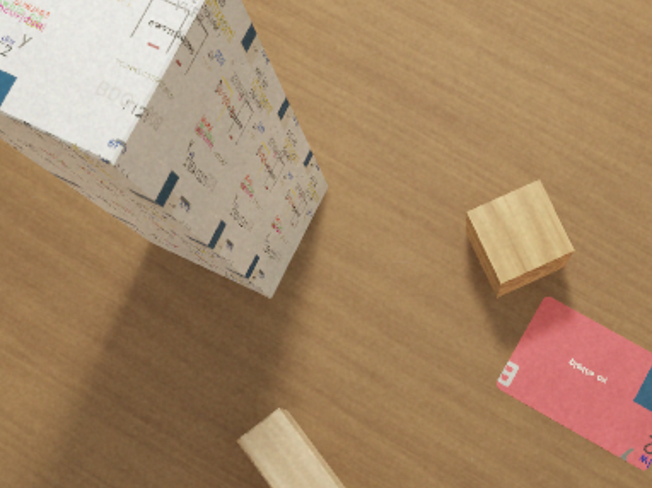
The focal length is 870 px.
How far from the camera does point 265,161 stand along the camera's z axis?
358 mm

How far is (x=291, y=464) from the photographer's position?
408mm

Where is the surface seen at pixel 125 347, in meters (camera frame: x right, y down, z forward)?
(-0.100, 0.053, 0.457)

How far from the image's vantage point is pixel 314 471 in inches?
15.99

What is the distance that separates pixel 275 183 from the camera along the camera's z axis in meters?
0.38

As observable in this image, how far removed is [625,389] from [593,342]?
0.03 metres

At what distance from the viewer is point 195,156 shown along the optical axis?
0.29m

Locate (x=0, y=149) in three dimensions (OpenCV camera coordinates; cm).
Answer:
(-16.9, -4.9, 49.2)

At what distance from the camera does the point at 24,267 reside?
475 millimetres

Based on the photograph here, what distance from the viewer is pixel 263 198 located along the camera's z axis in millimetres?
375

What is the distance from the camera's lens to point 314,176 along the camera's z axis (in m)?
0.43

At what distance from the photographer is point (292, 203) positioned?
41.7 centimetres

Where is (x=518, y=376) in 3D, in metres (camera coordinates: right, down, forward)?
(0.096, 0.066, 0.425)
